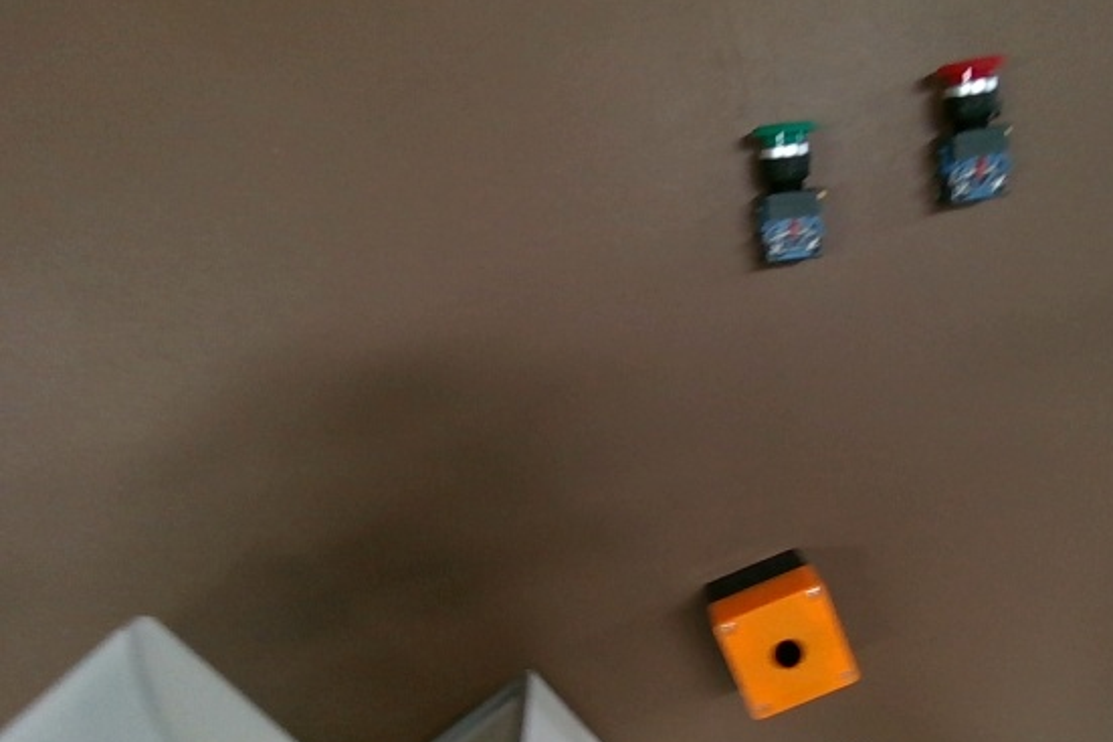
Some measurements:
Edge to edge, the orange box spans 7.8 cm.
The distance from the camera to the orange box is 50.3 cm.
